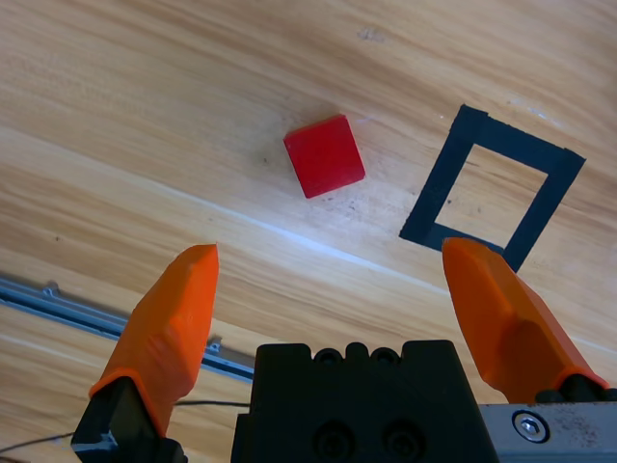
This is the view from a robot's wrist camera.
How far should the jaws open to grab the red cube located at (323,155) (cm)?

4.0 cm.

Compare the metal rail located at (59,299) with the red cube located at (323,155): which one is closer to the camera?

The red cube.

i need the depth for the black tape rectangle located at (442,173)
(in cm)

27.5 cm.

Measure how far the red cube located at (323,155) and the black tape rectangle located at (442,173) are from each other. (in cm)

9.8 cm.

